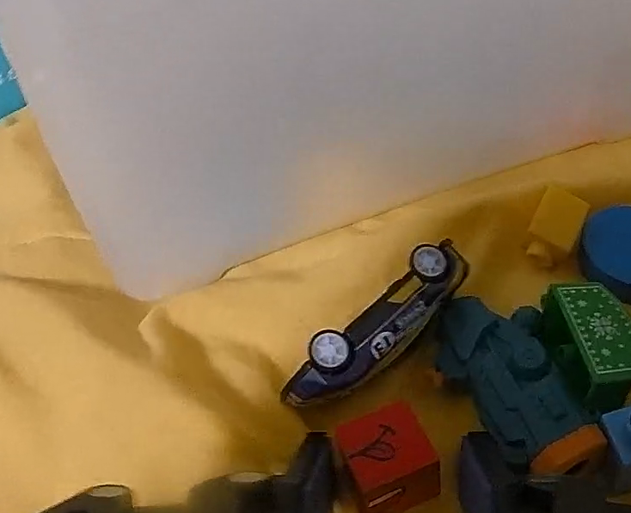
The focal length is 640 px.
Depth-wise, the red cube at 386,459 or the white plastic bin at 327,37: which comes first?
the red cube
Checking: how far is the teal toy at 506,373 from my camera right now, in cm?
15.8 cm
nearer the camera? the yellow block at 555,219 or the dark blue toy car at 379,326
the dark blue toy car
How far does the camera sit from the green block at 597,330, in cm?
15.8 cm
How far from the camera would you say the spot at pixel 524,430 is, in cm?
14.6 cm
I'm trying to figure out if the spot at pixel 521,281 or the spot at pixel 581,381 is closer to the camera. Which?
the spot at pixel 581,381
